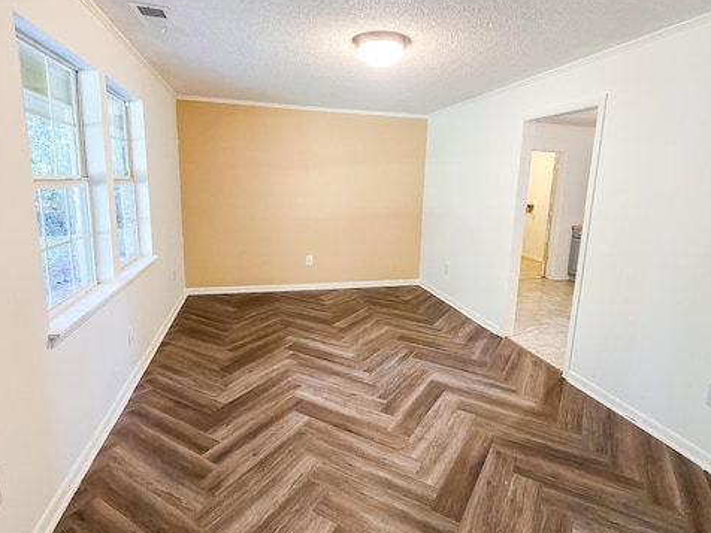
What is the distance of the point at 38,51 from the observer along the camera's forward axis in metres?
1.79

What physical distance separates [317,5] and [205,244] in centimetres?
344

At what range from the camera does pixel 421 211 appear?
5.42 m

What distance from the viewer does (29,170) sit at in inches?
60.7

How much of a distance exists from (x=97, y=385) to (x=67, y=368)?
39cm

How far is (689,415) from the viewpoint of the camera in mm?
2129

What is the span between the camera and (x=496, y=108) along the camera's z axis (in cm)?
370

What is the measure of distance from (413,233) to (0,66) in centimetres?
458

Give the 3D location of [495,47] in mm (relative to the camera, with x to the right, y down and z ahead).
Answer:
(922, -1443, 2491)

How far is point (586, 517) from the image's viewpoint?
1739mm

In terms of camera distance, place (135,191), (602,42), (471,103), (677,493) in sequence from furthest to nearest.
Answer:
(471,103) > (135,191) > (602,42) > (677,493)

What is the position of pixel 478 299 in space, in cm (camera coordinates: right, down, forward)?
(133, 35, 414)

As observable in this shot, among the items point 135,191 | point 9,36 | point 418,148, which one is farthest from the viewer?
point 418,148

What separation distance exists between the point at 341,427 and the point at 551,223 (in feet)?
17.3

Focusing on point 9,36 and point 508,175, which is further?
point 508,175

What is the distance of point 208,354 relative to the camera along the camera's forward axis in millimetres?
3260

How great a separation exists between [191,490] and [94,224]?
62.3 inches

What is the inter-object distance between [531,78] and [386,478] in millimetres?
3185

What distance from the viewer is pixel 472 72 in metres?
3.09

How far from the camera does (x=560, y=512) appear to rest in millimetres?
1764

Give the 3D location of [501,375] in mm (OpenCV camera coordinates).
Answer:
(1141, 843, 3020)

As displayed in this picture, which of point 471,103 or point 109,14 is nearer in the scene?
point 109,14
